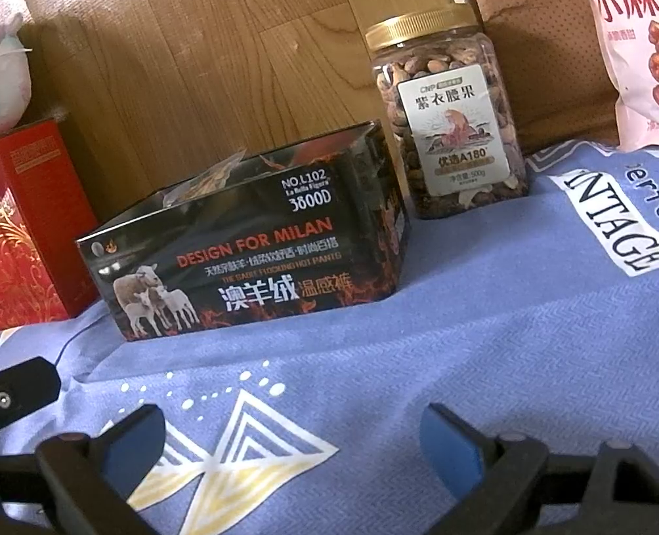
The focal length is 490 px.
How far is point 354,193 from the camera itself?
0.824 feet

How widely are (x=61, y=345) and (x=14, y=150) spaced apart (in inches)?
7.77

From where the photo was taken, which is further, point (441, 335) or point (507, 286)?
point (507, 286)

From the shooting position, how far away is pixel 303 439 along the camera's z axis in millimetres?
185

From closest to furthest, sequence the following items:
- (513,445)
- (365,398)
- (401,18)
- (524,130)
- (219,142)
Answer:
(513,445)
(365,398)
(401,18)
(524,130)
(219,142)

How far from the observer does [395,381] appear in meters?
0.196

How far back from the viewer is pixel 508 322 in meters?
0.200

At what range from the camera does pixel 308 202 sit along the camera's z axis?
25.4 centimetres

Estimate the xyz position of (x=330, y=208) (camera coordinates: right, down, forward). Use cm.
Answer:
(0.1, -3.0, 25.3)

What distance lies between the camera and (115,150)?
48.9 centimetres

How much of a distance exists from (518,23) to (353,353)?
0.326m

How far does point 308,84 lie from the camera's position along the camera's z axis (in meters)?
0.434

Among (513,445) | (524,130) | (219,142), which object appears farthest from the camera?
(219,142)

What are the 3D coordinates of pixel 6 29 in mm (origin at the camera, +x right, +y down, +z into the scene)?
(-325, -254, 381)

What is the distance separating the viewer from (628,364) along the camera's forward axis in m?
0.156

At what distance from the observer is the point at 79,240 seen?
0.303 meters

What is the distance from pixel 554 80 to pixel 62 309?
50.5 centimetres

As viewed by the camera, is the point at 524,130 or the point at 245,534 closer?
the point at 245,534

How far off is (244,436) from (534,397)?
0.390 feet

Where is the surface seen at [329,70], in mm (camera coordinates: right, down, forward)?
(2, -181, 425)

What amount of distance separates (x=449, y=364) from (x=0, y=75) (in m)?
0.465

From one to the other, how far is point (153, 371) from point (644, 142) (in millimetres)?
412

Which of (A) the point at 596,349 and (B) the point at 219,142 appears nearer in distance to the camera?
(A) the point at 596,349
